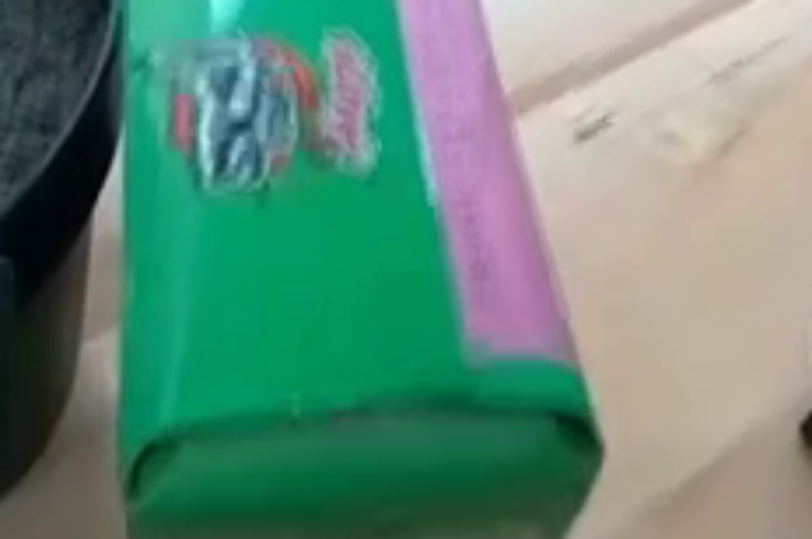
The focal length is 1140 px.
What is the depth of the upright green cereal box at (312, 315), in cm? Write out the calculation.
True size ≈ 3.8 cm
Edges: (124, 315), (565, 315)
Size in the image = 565 − 124 = 441 px
Distance = focal length × true size ÷ size in the image = 1140 × 3.8 ÷ 441 = 9.8 cm
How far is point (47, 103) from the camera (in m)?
0.163
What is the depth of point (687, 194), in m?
0.262
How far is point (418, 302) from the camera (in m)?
0.095
